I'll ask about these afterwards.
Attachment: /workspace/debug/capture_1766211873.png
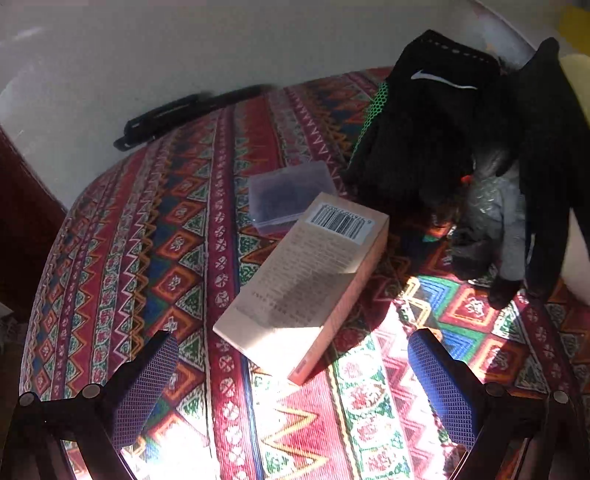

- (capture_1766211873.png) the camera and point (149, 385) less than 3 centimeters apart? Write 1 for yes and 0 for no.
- 0
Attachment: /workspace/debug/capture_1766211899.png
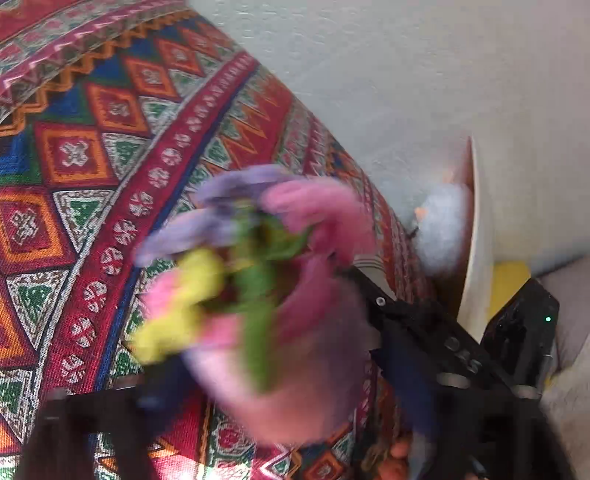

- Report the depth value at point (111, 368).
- 6.8 centimeters
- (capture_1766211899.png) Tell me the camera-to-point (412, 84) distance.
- 27.4 centimeters
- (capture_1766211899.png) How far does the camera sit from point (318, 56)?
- 26.2 centimeters
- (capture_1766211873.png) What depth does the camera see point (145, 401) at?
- 5.3 centimeters
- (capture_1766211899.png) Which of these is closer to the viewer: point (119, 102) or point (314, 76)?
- point (119, 102)
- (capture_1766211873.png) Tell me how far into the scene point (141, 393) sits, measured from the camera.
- 5.3 centimeters
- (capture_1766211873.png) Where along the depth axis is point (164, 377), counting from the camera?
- 7.0 centimeters
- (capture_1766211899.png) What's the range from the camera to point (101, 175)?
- 8.6 centimeters
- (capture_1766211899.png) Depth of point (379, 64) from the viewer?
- 25.8 centimeters
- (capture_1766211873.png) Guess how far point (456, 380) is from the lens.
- 5.4 centimeters
